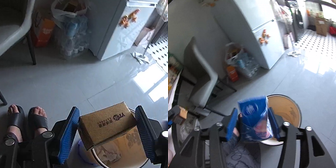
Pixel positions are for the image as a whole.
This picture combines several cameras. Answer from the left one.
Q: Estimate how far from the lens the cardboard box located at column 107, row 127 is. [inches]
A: 4 inches
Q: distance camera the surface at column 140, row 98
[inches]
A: 40 inches
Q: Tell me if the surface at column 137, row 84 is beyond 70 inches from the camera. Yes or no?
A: no
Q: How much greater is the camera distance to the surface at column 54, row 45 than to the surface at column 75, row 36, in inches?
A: 7 inches
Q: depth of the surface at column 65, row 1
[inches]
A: 34 inches
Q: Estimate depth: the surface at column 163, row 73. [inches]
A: 50 inches
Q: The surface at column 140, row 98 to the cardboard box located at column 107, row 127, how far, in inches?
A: 40 inches
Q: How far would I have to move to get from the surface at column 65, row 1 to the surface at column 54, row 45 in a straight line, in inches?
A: 15 inches
